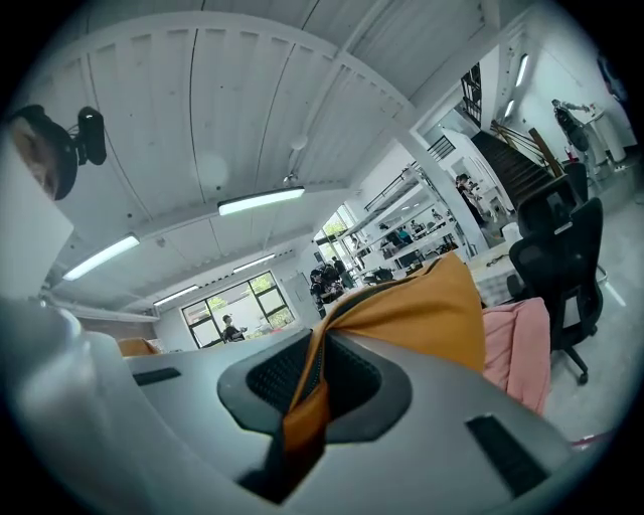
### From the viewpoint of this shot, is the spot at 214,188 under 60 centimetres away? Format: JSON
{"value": false}

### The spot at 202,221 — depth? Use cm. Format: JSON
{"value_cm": 183.6}

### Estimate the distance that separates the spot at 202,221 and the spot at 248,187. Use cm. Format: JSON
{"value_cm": 85.1}

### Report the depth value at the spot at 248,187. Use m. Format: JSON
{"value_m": 1.801}

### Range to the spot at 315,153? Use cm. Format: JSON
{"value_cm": 187.2}

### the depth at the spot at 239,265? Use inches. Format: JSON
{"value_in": 145.5}

